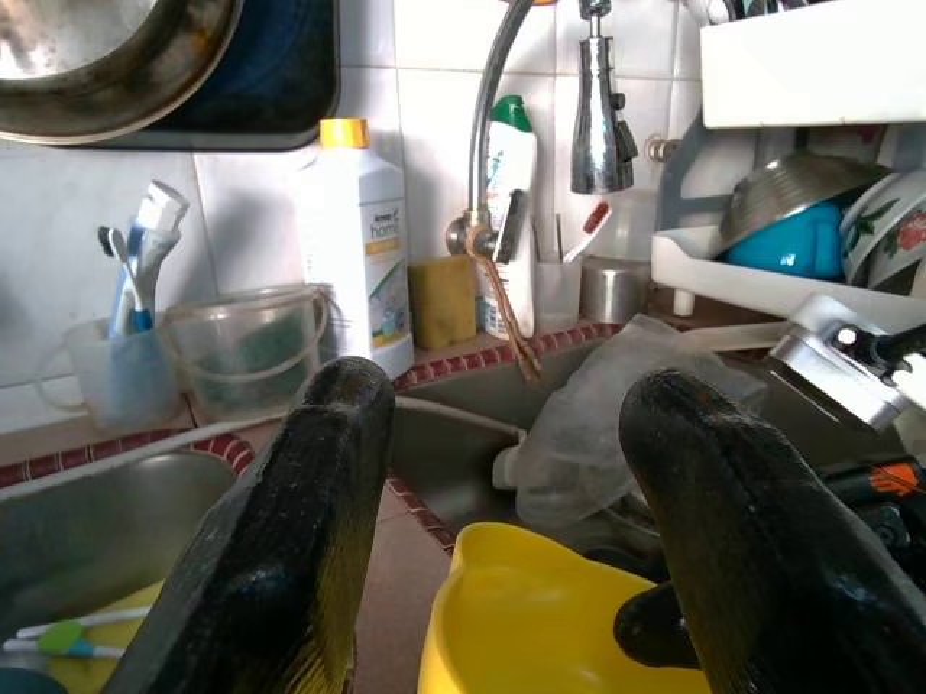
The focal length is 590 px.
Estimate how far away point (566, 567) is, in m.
0.221
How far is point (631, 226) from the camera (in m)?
0.687
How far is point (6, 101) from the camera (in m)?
0.374
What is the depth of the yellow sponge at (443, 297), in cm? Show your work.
Real size ≈ 9.4 cm
Edge pixels: (440, 258), (447, 346)
Size in the image = √((447 − 440)² + (346 − 258)²) = 88 px
Distance from the camera = focal length × real size ÷ size in the image = 590 × 9.4 ÷ 88 = 63.0 cm
